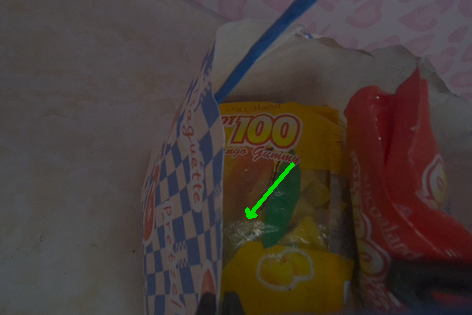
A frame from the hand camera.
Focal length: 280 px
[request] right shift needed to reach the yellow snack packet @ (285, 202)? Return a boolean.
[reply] true
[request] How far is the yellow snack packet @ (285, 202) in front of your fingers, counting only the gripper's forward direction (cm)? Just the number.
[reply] 8.6
